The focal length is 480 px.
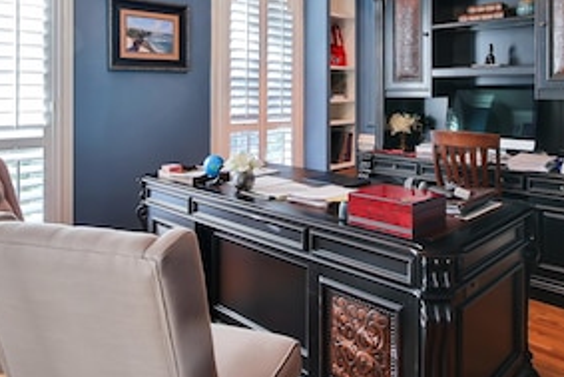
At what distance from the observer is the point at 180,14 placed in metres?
3.68

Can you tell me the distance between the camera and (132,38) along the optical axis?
3.46m

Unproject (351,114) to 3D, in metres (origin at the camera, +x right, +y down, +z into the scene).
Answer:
(0.75, -0.81, 5.00)

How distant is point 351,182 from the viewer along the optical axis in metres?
2.42

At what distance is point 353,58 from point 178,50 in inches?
76.8

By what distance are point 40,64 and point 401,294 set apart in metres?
2.67

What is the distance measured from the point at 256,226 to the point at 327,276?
419 millimetres

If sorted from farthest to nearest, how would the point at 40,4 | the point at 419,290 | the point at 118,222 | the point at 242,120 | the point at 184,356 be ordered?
the point at 242,120 > the point at 118,222 > the point at 40,4 > the point at 419,290 > the point at 184,356

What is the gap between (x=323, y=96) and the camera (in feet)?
15.2

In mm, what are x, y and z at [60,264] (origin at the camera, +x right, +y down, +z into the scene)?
(-460, 144, 1087)

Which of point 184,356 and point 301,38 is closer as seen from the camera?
point 184,356

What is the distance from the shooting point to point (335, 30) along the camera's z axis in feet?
15.6

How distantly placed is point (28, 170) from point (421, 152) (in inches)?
110

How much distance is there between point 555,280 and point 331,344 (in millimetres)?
2001

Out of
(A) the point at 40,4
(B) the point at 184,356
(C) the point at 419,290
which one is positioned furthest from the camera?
(A) the point at 40,4

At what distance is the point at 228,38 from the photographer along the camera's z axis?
4012 millimetres

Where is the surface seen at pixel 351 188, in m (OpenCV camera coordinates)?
(0.34, -0.02, 2.28)

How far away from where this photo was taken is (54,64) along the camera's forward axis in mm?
3135

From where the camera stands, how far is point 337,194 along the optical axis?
209cm

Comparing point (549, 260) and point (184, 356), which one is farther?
point (549, 260)

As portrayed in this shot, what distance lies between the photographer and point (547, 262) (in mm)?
3193

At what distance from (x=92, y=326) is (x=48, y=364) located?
214 millimetres

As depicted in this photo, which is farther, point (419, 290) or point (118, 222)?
point (118, 222)
